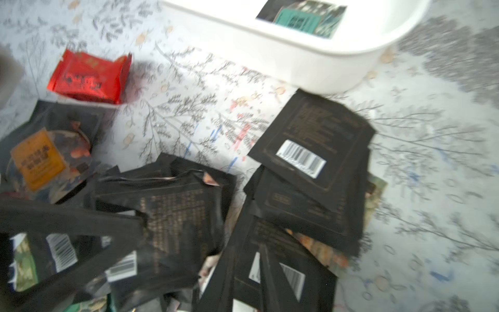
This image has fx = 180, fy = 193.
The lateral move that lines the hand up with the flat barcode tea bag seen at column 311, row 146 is 5.3 cm to the right.
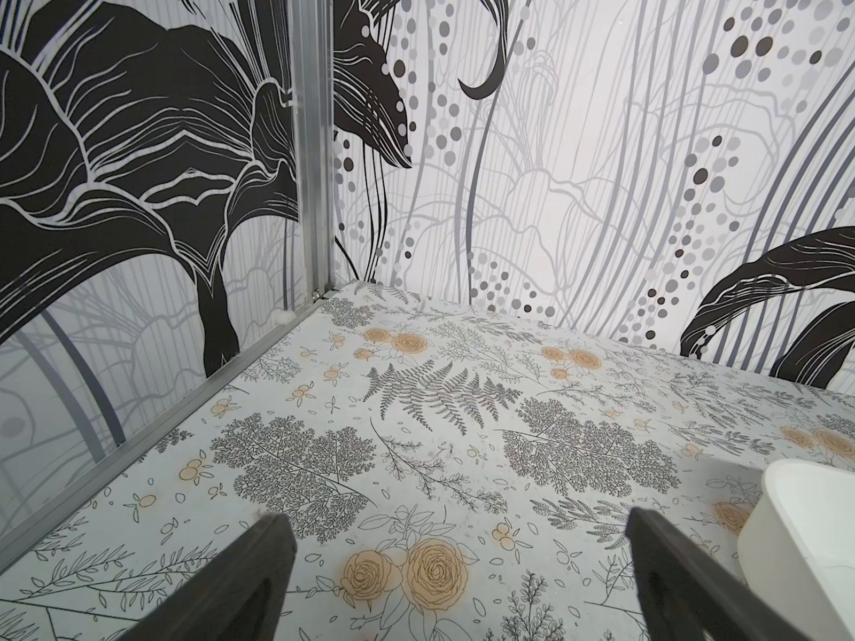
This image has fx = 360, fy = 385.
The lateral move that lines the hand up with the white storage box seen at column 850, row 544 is 28.3 cm to the right.
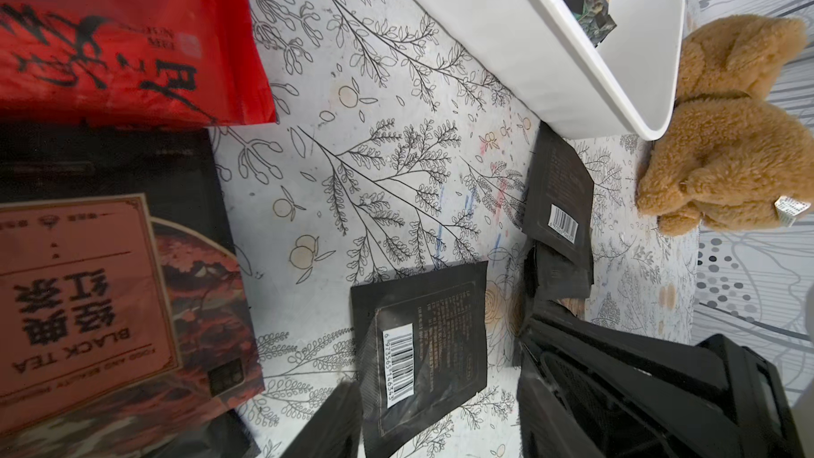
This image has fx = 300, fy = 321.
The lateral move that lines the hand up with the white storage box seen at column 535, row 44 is 5.0 cm to the right.
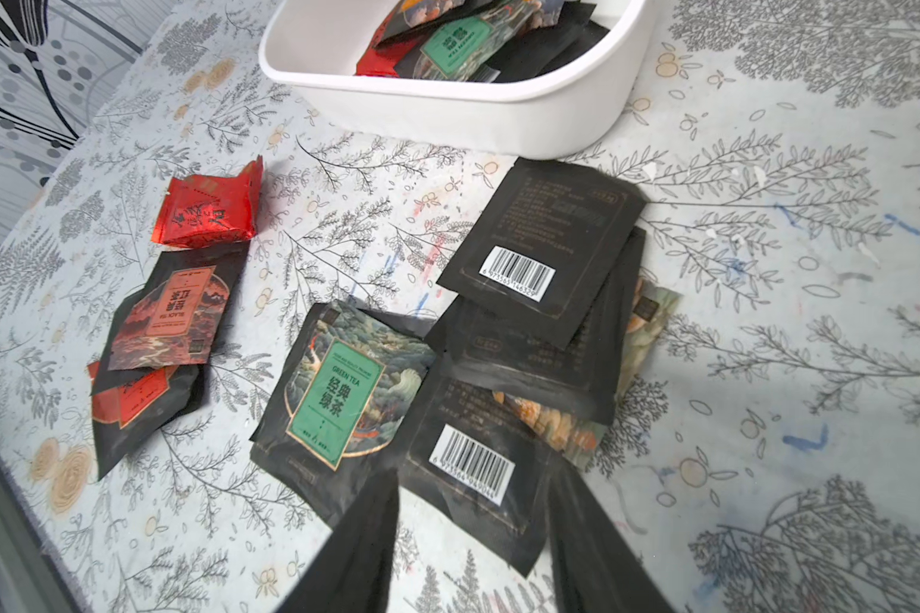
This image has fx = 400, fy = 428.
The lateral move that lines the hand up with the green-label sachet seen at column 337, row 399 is 7.1 cm to the left.
